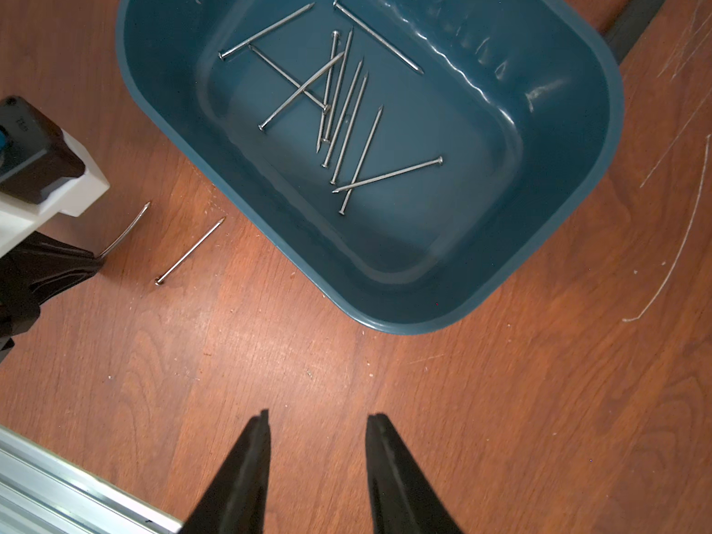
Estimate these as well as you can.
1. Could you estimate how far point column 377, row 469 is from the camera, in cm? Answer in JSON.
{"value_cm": 8.6}
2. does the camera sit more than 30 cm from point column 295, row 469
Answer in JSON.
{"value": false}
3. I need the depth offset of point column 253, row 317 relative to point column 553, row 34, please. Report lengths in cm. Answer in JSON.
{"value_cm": 7.8}
